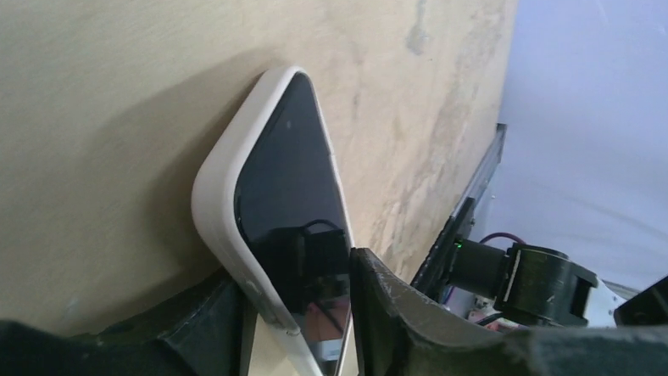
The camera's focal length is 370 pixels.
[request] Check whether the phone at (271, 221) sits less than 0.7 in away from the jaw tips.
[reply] no
